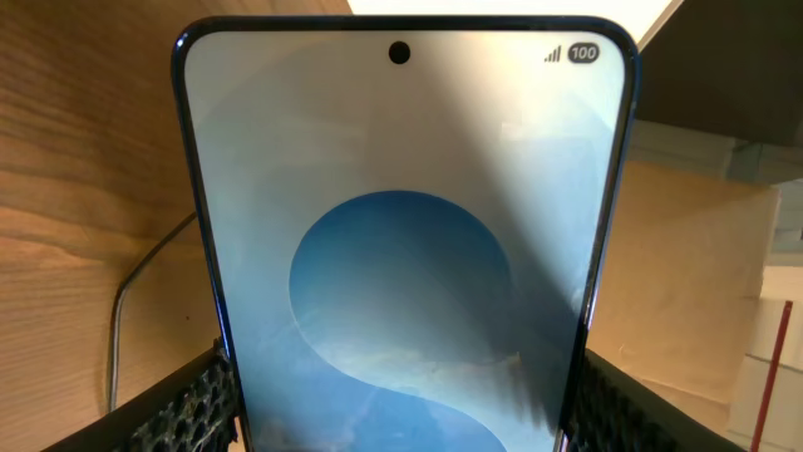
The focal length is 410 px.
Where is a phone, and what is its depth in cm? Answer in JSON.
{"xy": [405, 139], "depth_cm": 7.1}
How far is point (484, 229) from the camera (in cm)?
7.6
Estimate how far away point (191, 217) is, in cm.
34.7
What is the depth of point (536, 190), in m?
0.073
